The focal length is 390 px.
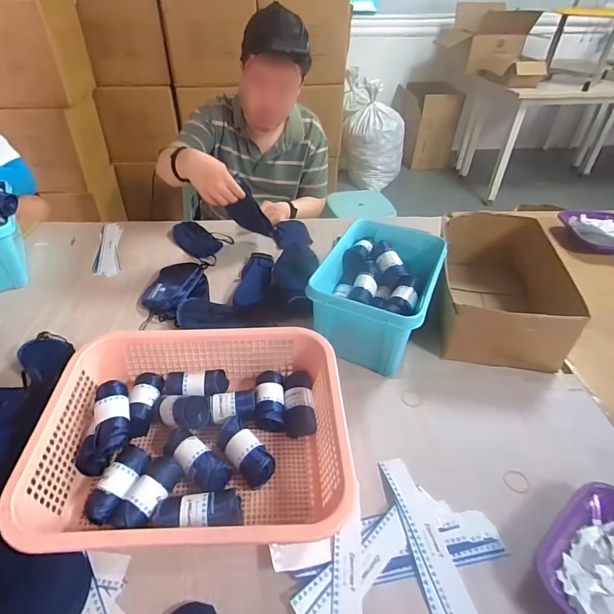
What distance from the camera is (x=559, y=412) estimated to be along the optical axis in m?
0.696

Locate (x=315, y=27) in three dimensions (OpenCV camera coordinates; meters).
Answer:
(0.040, -1.484, 1.998)

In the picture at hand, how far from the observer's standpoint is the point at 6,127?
179.6 cm

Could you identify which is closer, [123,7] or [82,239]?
[82,239]

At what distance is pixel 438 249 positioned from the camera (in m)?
0.769

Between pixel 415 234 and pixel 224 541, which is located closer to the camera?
pixel 224 541

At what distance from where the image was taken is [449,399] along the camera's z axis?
72.5 centimetres

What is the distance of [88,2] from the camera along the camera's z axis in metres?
1.892

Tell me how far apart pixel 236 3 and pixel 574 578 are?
2363 millimetres

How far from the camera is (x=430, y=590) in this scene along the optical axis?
486mm

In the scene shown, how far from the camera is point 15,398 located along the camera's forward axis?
1.968 ft

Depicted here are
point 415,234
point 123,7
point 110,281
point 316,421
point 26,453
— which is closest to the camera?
point 26,453

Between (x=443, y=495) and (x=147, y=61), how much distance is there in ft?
7.955

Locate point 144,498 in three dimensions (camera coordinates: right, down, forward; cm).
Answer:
(-20.2, 23.5, 49.2)

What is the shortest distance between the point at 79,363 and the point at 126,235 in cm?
58.7

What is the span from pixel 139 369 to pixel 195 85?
6.505 ft

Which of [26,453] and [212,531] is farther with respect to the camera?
[26,453]

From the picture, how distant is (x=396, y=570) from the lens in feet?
1.622

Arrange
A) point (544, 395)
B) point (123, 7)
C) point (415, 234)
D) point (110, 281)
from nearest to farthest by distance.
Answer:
point (544, 395), point (415, 234), point (110, 281), point (123, 7)

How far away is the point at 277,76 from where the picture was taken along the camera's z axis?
3.230 feet

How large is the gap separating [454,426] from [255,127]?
0.948 m

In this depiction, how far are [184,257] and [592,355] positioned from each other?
0.941 meters

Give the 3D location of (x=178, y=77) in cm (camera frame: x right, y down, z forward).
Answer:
(-71.3, -126.6, 205.4)
